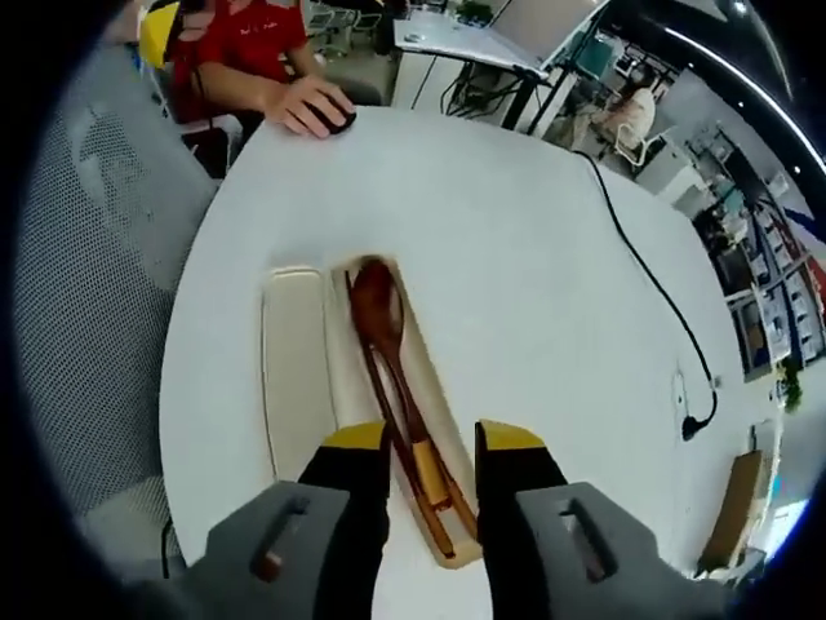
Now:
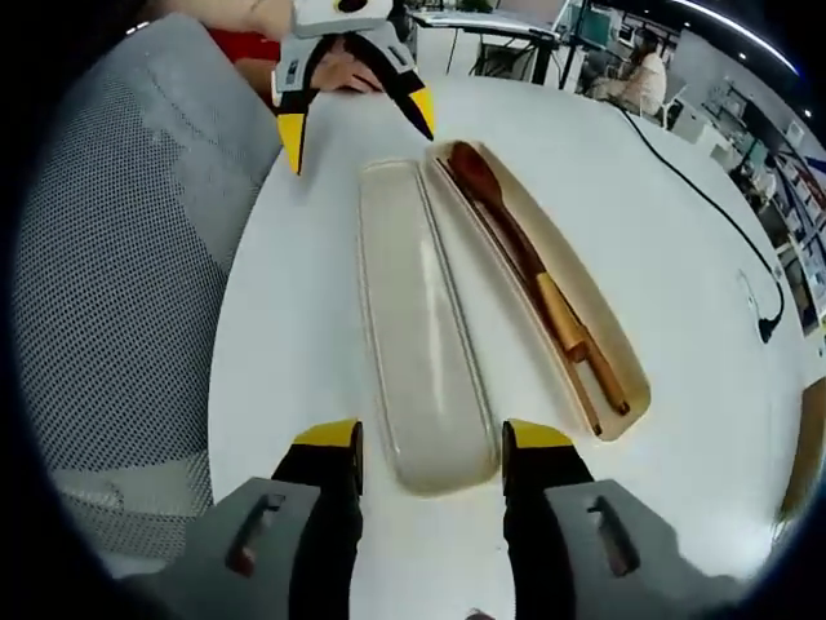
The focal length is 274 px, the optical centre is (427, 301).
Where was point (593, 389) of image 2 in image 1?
[451, 529]
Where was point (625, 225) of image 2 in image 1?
[544, 353]
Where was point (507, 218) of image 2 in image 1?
[396, 377]
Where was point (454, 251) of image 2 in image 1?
[345, 401]
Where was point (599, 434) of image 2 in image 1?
[450, 558]
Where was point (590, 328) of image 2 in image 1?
[459, 485]
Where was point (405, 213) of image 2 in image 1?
[304, 349]
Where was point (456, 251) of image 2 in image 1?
[346, 401]
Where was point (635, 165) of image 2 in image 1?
[588, 255]
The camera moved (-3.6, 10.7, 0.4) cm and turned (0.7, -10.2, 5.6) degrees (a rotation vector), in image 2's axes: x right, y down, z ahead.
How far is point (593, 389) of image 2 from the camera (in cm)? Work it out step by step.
Same point in image 1: (451, 529)
Lens distortion: too large to triangulate
Depth ≈ 12.6 cm
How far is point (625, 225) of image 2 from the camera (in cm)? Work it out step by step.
Same point in image 1: (544, 353)
Lens distortion: too large to triangulate
Depth ≈ 19.6 cm
